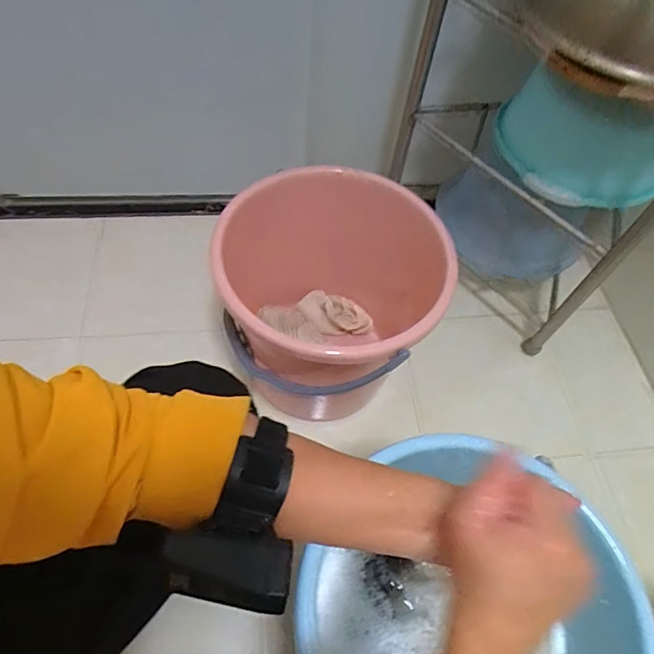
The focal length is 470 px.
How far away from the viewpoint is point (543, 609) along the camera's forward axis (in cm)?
24.1

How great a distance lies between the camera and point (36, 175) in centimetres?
99.6

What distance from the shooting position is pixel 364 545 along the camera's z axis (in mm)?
295

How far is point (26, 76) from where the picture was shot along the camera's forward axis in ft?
2.28

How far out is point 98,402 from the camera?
0.23 meters

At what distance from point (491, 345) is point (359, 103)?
746mm

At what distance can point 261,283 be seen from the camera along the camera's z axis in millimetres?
895

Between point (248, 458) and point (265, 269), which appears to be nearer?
point (248, 458)

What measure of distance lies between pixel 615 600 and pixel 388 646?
32.6 cm

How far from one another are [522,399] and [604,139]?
45.4cm

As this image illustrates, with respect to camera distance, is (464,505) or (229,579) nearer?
(229,579)

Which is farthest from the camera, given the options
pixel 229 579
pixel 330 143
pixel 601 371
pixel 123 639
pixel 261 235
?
pixel 330 143

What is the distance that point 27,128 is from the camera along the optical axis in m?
0.83

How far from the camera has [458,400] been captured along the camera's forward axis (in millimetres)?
893

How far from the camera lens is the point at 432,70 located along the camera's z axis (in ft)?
2.63

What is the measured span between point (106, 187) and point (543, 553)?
3.726 ft

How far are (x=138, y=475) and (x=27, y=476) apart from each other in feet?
0.20

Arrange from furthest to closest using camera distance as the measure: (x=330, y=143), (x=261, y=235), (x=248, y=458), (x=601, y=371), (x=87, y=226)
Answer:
(x=330, y=143) > (x=87, y=226) > (x=601, y=371) > (x=261, y=235) > (x=248, y=458)

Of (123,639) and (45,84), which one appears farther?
(45,84)

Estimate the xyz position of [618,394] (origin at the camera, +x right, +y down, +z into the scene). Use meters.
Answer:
(0.552, 0.128, 0.888)

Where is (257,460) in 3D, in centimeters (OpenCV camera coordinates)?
(-4.1, 7.8, 27.5)

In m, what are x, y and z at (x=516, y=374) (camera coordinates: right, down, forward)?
(0.367, 0.093, 0.907)

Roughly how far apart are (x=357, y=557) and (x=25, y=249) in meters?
0.96
